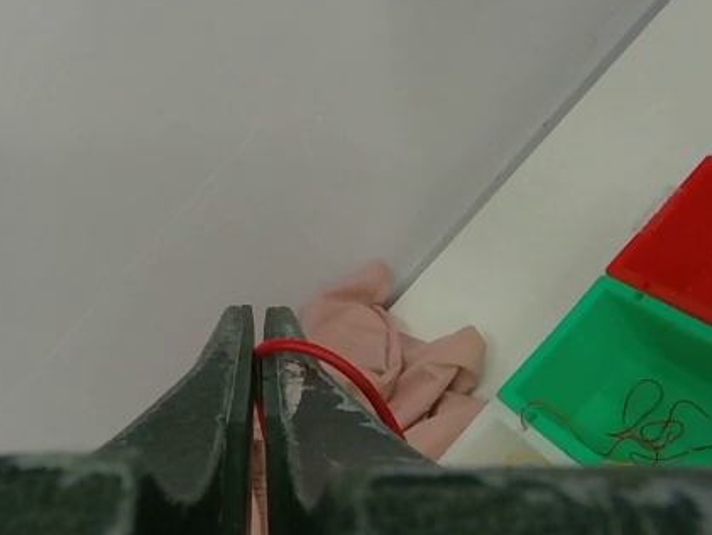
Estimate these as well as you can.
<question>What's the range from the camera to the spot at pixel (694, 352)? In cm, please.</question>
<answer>~52.1 cm</answer>
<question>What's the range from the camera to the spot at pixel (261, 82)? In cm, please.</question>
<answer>~64.3 cm</answer>
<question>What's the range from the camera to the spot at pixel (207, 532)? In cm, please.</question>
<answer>~4.6 cm</answer>
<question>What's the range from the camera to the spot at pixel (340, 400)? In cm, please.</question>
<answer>~9.5 cm</answer>
